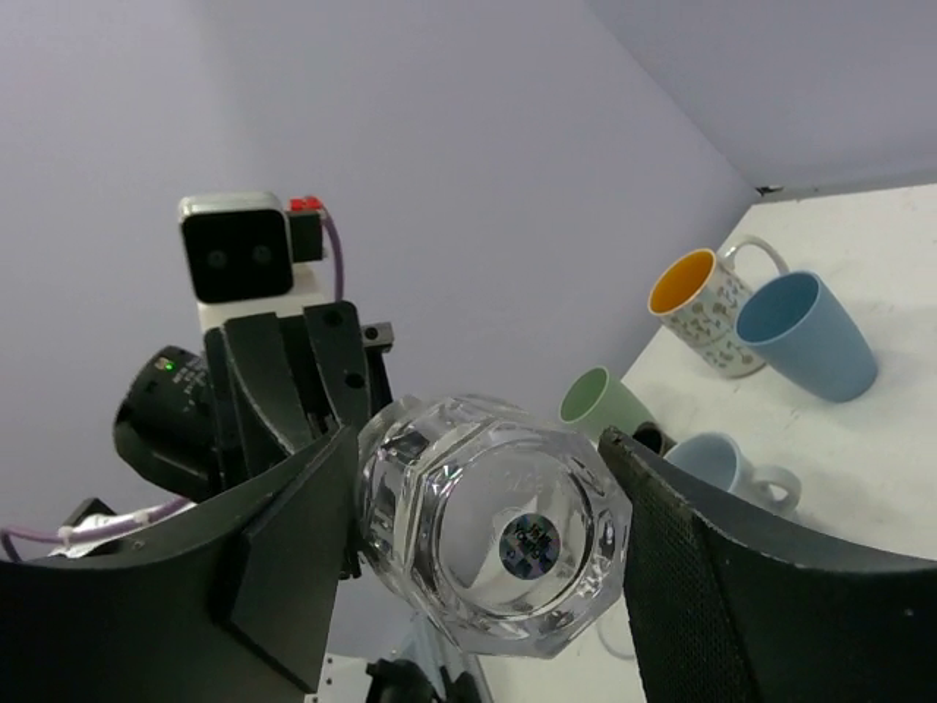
Not the length, the width: how wide is the light blue cup near 814,350? -> 2.7 inches
Work out how long the light blue cup near 814,350 is. -> 4.7 inches
What's the distance to the light blue cup near 814,350 from the camera position? -> 17.9 inches
